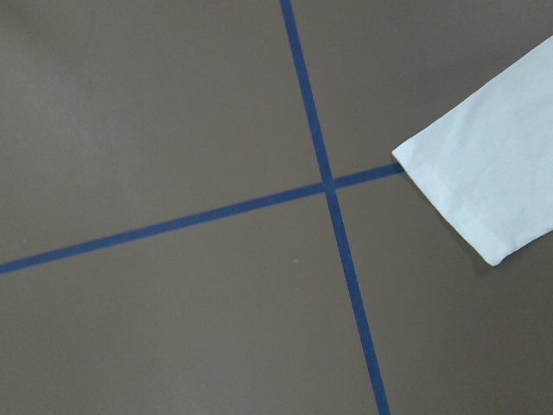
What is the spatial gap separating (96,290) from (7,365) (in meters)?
0.123

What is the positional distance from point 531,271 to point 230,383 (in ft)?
0.936

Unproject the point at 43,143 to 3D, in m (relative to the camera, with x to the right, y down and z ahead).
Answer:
(-0.238, -0.067, 0.409)

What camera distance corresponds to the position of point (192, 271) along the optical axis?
38.3cm

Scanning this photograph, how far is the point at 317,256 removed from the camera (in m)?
0.368

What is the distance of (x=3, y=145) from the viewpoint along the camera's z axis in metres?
0.415

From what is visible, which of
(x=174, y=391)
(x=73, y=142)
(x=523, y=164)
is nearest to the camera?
(x=523, y=164)

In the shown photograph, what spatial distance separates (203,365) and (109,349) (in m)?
0.095

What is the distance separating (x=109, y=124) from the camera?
40.1 centimetres

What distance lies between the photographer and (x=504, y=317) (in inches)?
13.60

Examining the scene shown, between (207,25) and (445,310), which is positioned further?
(207,25)

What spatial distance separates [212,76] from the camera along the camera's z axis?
1.278ft

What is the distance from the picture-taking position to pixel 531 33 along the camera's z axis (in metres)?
0.355

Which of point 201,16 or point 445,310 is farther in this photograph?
point 201,16

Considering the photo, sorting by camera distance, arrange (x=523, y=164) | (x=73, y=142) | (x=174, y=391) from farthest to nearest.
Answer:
(x=73, y=142) > (x=174, y=391) > (x=523, y=164)

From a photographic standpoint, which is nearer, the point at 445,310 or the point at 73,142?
the point at 445,310

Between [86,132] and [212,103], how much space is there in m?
0.133

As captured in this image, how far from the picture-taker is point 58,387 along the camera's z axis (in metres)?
0.394

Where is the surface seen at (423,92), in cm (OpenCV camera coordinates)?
(13.3, -10.6, 36.4)

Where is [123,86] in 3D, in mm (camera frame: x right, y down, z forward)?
(-153, -123, 401)

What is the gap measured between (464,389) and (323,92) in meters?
0.292

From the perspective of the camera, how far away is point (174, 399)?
14.90 inches

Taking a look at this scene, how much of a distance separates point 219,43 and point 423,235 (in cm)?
26.4
